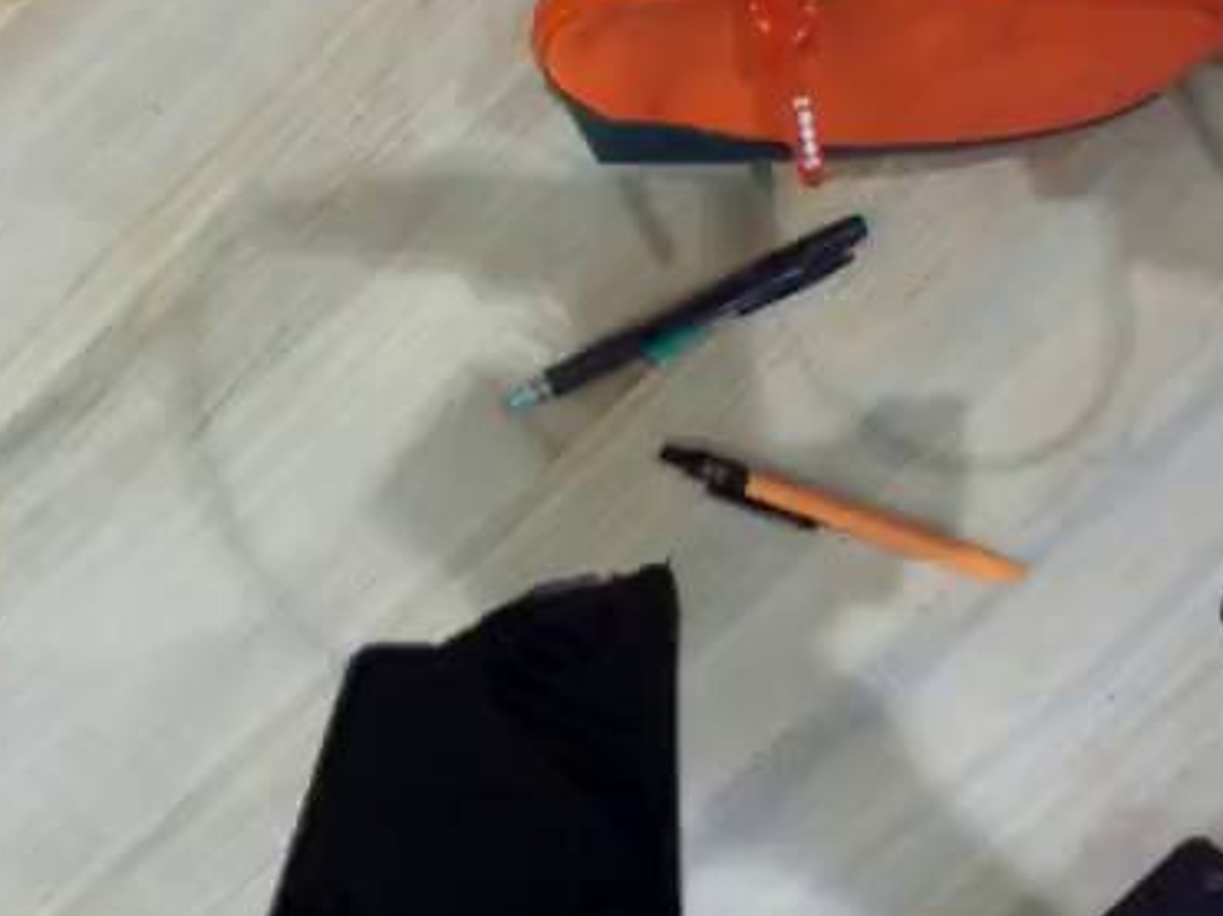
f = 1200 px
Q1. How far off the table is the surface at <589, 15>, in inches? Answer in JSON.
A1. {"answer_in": 2.7}

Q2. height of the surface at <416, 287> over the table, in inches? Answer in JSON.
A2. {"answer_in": 0.0}

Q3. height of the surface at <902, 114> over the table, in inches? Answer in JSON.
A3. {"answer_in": 2.0}

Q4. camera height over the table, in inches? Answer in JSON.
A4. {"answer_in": 17.2}

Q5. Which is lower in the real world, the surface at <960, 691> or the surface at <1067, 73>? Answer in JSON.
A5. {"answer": "surface at <960, 691>"}

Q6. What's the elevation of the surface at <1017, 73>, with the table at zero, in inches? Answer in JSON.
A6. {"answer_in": 2.7}

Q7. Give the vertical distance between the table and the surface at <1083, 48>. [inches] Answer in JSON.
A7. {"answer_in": 3.0}

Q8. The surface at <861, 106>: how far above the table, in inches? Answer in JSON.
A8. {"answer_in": 2.1}

